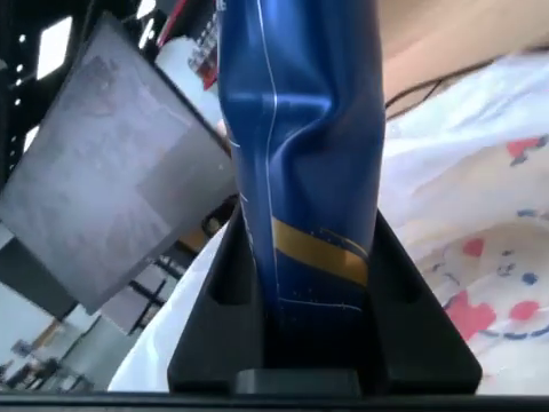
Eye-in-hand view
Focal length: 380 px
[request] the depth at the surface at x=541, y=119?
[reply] Approximately 17.6 cm.
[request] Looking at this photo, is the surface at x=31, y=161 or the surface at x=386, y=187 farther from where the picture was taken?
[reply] The surface at x=31, y=161, it's more distant.
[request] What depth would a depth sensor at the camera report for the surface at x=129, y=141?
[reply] Roughly 52.4 cm from the viewpoint.
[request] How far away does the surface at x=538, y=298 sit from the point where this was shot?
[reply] Its depth is about 19.2 cm.
